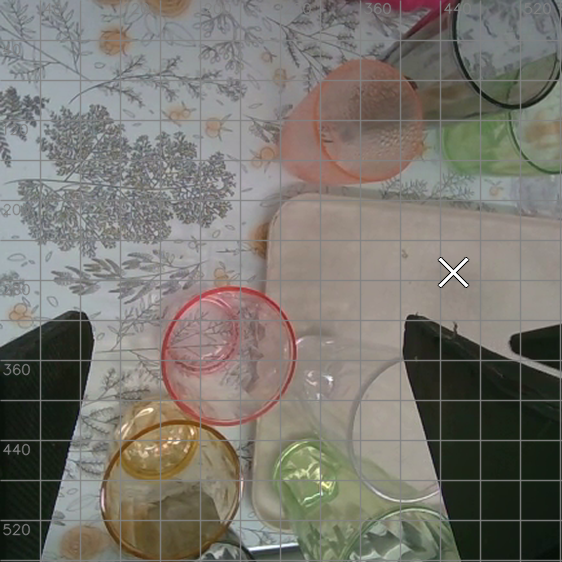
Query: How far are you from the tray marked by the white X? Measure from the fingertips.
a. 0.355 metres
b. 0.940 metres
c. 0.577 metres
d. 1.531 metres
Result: a. 0.355 metres
